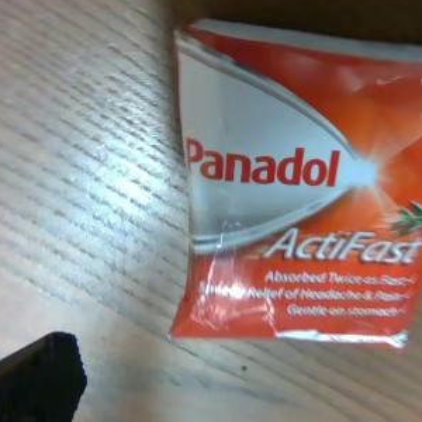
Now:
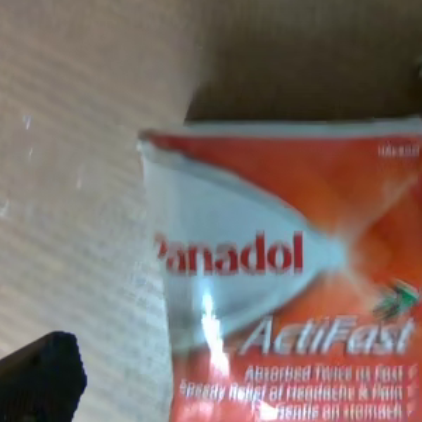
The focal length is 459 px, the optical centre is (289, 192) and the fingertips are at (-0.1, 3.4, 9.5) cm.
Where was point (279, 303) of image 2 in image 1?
[308, 215]
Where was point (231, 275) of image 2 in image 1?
[267, 184]
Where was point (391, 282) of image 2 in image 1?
[411, 203]
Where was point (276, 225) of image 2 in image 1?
[318, 142]
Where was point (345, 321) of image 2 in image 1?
[364, 234]
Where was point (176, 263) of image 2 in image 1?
[212, 169]
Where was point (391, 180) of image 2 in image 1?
out of view
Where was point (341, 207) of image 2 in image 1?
[379, 130]
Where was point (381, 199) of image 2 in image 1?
[417, 126]
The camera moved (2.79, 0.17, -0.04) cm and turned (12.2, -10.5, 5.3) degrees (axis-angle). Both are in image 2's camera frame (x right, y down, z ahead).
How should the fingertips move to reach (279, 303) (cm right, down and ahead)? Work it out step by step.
In image 1: (308, 215)
Lens distortion: small
Corrected for the turn = (308, 215) rotated by (-12.2, 10.5, -5.3) degrees = (403, 312)
Shift in x = 403 - 279 = 124 px
Pixels from centre = 403 - 289 = 114 px
Depth = (focal length * move right - pixels from centre * move ahead) / shift = (459 * 2.79 - 114 * (-0.04)) / 124 = (1280.61 - (-4.56)) / 124 = 1285.17 / 124 = 10.4 cm
Right of the camera = (x - centre x) * depth / focal length = (279 - 289) * 10.4 / 459 = -0.2 cm
Down from the camera = (y - centre y) * depth / focal length = (303 - 192) * 10.4 / 459 = 2.5 cm
From the fingertips = (right, down, depth) - fingertips = (-0.2, 2.5, 10.4) - (-0.1, 3.4, 9.5) = (-0.1, -0.9, 0.9) cm
Is that point where the fingertips would close? maybe
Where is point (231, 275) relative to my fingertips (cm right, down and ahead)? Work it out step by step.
In image 1: (267, 184)
Lens distortion: small
Corrected for the turn = (267, 184) rotated by (-12.2, 10.5, -5.3) degrees = (356, 282)
Shift in x = 356 - 231 = 125 px
Pixels from centre = 356 - 289 = 67 px
Depth = (focal length * move right - pixels from centre * move ahead) / shift = (459 * 2.79 - 67 * (-0.04)) / 125 = (1280.61 - (-2.68)) / 125 = 1283.29 / 125 = 10.3 cm
Right of the camera = (x - centre x) * depth / focal length = (231 - 289) * 10.3 / 459 = -1.3 cm
Down from the camera = (y - centre y) * depth / focal length = (275 - 192) * 10.3 / 459 = 1.9 cm
From the fingertips = (right, down, depth) - fingertips = (-1.3, 1.9, 10.3) - (-0.1, 3.4, 9.5) = (-1.2, -1.5, 0.8) cm
Is that point where the fingertips would close? maybe
